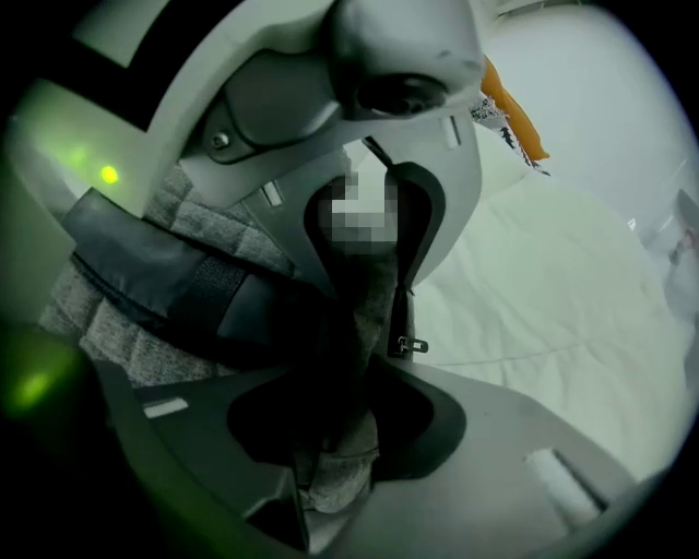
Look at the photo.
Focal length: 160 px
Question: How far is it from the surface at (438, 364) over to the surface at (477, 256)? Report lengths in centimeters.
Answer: 11.9 cm.

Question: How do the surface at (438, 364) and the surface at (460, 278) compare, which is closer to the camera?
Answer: The surface at (438, 364).

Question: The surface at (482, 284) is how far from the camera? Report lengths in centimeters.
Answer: 13.8 cm.

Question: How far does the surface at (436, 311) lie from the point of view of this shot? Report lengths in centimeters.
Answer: 15.9 cm.

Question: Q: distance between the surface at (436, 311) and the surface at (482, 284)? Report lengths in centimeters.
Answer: 5.4 cm.

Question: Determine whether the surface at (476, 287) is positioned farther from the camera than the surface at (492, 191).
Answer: No.

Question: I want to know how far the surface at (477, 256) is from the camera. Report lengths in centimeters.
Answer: 15.1 cm.

